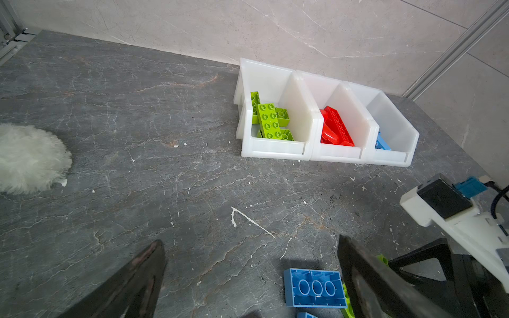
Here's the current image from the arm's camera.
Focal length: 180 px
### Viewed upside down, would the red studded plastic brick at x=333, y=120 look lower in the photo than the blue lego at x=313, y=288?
yes

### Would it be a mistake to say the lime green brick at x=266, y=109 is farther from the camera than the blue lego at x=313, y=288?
no

